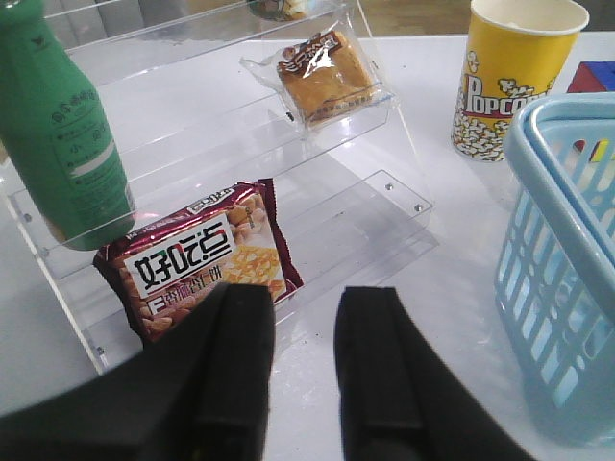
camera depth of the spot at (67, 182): 31.8 cm.
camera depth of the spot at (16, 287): 46.5 cm.
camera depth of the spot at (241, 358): 8.6 cm.
